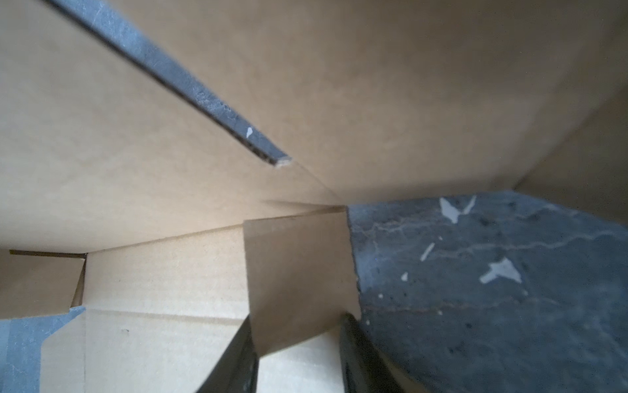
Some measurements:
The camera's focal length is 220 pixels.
Of point (556, 202) and point (105, 335), which lies nearer to the camera?
point (556, 202)
Range to point (408, 277)? No need to be exact.
9 centimeters
What's nearer the camera in this picture, point (526, 306) or point (45, 319)?
point (526, 306)
Find the distance between point (561, 197) and the camera. No need to be exact.
7 centimeters
From the camera, how far is point (136, 203)? No need to be exact.
8 centimeters
